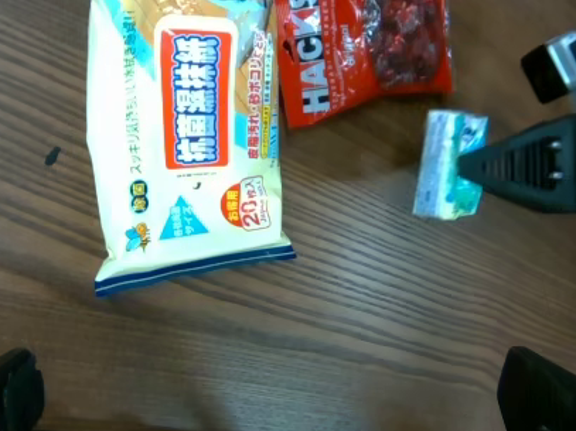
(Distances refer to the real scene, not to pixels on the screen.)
dist the point at x=153, y=79 to the point at x=201, y=214: 9 centimeters
dist the point at x=156, y=409 to the point at x=211, y=168: 18 centimeters
dist the point at x=156, y=194 to the point at x=105, y=69: 8 centimeters
the point at x=156, y=409 depth: 32 centimeters
the point at x=201, y=214 vs the point at x=105, y=69 closest: the point at x=105, y=69
the point at x=211, y=168 distance from viewpoint: 30 centimeters
the point at x=156, y=194 distance from lens: 28 centimeters
